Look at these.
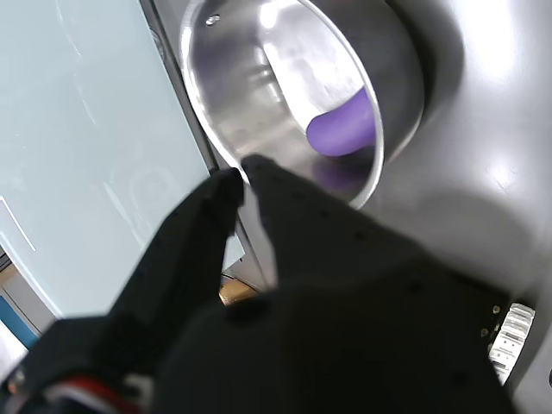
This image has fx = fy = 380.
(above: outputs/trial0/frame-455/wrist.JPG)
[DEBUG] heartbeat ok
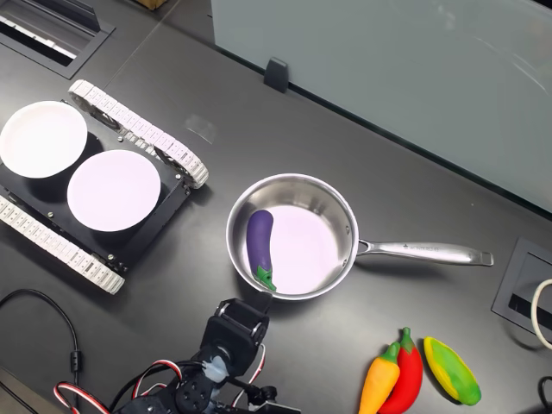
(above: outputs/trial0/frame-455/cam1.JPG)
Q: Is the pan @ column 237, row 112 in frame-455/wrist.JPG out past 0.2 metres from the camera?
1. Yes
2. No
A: 1.
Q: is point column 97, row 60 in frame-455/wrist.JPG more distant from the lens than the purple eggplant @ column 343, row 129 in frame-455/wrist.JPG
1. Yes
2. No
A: 1.
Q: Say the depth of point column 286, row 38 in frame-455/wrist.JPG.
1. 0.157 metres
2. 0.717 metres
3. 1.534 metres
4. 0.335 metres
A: 4.
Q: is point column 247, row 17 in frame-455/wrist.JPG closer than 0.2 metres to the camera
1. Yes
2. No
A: 2.
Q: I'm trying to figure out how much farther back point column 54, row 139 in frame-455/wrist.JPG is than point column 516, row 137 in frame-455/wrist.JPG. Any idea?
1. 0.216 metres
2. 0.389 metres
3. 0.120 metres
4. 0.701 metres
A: 1.
